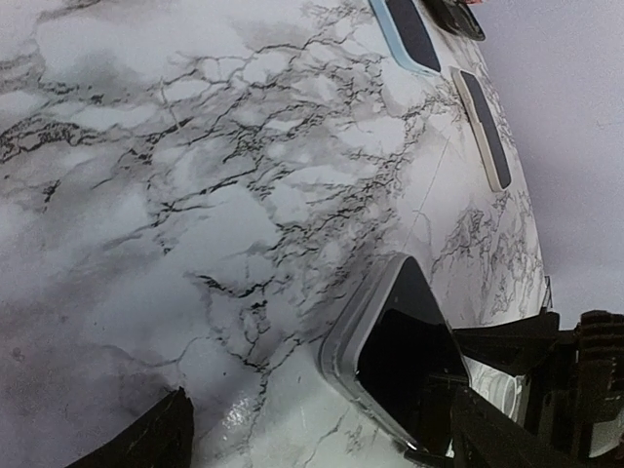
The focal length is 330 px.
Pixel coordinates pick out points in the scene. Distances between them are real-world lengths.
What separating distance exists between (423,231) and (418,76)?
147 millimetres

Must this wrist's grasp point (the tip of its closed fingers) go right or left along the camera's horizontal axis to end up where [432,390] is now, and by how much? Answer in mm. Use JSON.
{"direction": "right", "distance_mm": 59}

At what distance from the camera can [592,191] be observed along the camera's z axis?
474 millimetres

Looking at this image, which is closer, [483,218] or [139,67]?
[139,67]

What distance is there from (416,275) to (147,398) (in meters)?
0.130

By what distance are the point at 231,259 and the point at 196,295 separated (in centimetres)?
1.9

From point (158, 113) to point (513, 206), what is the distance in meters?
0.444

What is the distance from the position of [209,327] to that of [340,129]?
121 millimetres

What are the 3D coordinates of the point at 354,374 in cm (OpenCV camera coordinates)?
(1.4, 5.2, 12.0)

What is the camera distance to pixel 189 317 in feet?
0.342

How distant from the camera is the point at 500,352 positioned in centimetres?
17.8

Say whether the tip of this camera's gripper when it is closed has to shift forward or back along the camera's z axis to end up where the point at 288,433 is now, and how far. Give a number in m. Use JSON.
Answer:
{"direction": "forward", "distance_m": 0.028}

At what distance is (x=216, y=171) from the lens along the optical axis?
0.119 meters

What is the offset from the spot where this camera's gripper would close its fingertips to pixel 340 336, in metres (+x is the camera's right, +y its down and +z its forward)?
(0.009, -0.012, 0.043)

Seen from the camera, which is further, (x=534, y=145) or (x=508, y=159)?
(x=534, y=145)

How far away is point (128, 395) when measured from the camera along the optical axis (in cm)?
8.5

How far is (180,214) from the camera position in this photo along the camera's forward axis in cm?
10.7

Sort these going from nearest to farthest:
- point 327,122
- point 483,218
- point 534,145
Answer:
point 327,122
point 483,218
point 534,145

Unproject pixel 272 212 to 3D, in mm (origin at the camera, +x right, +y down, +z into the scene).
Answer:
(-19, -12, 134)

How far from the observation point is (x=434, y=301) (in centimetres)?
16.8

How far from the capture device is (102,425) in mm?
77

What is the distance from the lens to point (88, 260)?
0.084 m

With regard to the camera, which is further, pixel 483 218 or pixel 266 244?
pixel 483 218

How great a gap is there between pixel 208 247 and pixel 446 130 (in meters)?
0.245

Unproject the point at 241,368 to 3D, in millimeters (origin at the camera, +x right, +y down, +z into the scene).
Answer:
(-28, 47, 114)

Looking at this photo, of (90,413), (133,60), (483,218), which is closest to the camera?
(90,413)

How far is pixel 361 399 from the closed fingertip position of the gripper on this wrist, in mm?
44
